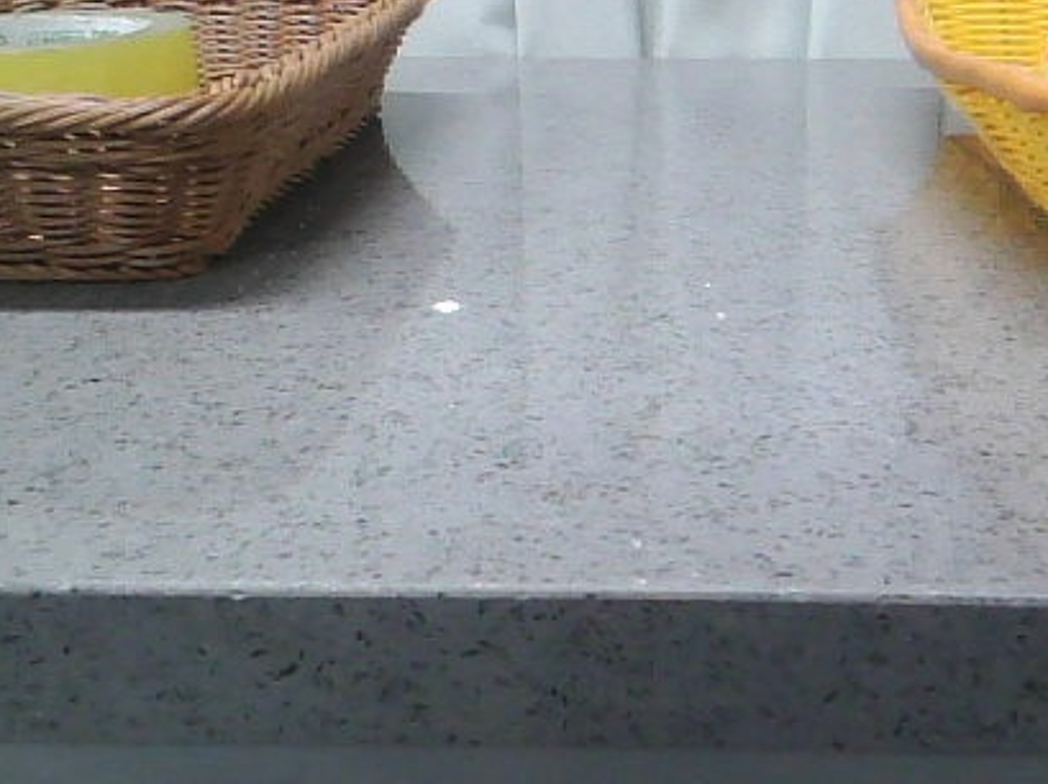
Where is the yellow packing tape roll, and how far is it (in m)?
(29, 52), 0.526 m
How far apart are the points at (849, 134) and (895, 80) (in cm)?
4.6
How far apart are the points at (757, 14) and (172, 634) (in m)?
0.675
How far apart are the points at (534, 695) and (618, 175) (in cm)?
64.1
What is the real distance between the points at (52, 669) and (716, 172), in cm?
65.9
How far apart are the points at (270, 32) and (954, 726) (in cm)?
55.8
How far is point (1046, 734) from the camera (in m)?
0.261
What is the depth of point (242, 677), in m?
0.260
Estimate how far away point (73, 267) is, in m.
0.408
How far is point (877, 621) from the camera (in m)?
0.251
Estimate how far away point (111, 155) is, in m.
0.368
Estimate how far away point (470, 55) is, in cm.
83.7
